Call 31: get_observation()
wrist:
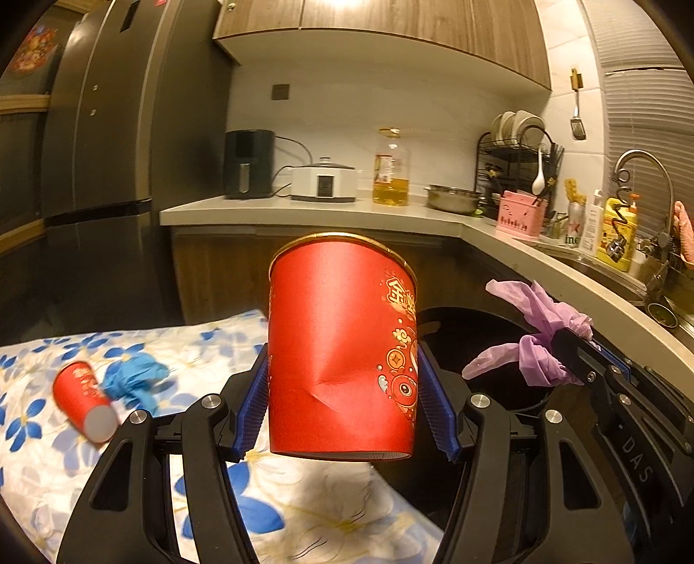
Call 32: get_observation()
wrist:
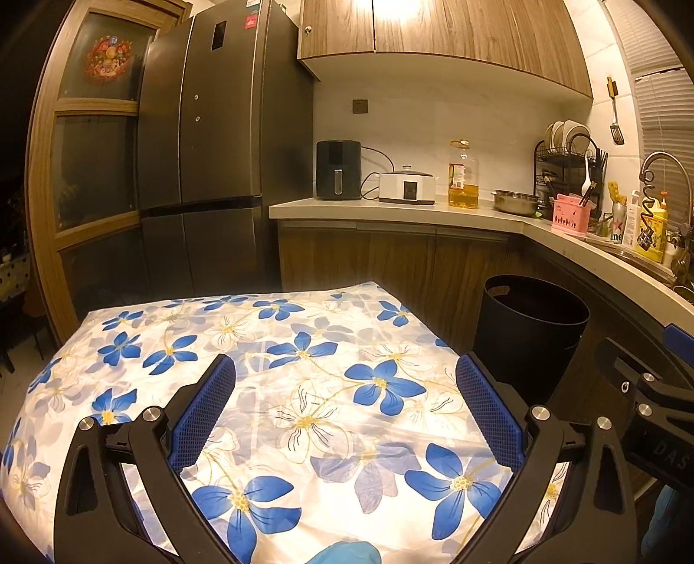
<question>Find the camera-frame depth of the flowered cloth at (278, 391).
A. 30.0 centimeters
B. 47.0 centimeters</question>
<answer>A</answer>
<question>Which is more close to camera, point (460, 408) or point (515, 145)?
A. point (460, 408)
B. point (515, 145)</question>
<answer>A</answer>
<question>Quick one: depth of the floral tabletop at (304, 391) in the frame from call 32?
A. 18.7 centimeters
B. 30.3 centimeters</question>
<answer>B</answer>
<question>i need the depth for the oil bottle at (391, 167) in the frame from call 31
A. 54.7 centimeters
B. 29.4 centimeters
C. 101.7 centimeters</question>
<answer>C</answer>
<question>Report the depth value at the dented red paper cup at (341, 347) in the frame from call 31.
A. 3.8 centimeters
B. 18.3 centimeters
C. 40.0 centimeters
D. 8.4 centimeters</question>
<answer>D</answer>
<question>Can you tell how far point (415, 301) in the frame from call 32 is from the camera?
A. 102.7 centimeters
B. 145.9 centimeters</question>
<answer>A</answer>
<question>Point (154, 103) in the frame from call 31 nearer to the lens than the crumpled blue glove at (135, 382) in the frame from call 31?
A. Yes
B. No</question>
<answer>B</answer>
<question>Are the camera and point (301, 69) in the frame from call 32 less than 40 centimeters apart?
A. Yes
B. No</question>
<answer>B</answer>
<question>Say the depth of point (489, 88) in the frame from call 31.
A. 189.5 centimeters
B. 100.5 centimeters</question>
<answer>B</answer>
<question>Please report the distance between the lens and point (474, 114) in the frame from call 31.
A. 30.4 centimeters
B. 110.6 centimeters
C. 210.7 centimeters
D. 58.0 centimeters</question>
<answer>B</answer>
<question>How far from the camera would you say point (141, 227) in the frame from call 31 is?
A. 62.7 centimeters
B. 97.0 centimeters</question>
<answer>A</answer>
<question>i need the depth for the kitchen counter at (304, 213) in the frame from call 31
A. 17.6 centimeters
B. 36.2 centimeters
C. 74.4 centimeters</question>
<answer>C</answer>
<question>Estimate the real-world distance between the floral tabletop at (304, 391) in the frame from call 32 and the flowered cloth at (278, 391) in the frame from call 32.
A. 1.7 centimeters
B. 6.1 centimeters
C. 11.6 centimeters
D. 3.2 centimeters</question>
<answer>D</answer>
